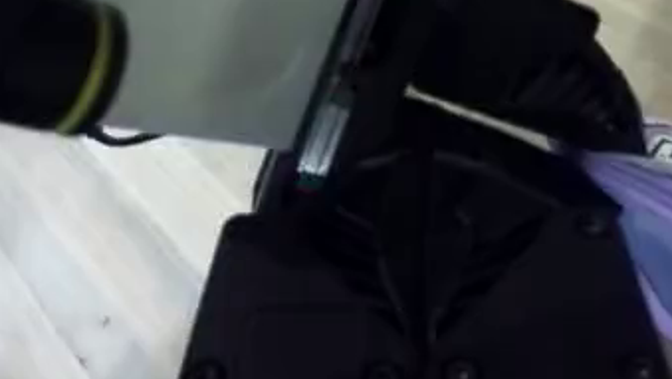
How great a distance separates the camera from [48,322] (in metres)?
0.479

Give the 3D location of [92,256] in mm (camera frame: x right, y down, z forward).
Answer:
(-148, 40, 471)

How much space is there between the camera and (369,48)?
21.2 centimetres

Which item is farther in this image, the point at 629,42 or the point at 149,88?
the point at 629,42

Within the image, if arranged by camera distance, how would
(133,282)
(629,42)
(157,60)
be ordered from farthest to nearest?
(133,282)
(629,42)
(157,60)

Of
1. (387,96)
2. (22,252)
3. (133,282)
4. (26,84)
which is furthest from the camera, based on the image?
(22,252)

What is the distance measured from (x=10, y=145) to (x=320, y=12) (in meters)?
0.399

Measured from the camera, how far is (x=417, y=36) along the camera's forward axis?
0.209 meters

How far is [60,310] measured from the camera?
476mm

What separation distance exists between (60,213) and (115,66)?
39.5 cm

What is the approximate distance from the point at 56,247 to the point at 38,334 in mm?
54

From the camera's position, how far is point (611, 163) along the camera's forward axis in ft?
0.775

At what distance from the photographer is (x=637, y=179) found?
0.229 m

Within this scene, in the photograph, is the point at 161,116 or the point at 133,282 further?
the point at 133,282

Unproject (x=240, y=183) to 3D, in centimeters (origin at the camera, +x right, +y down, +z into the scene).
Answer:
(-5.3, -0.4, 42.2)

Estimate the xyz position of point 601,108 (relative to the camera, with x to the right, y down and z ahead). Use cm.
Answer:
(8.7, -2.6, 22.9)

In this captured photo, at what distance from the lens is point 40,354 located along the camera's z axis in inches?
18.82

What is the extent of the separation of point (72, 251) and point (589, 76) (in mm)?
361

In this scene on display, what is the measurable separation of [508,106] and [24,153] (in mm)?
395

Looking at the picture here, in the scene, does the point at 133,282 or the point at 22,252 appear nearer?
the point at 133,282

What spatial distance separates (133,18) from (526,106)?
5.19 inches

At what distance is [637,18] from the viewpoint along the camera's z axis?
1.054ft

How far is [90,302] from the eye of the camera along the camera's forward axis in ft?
1.525
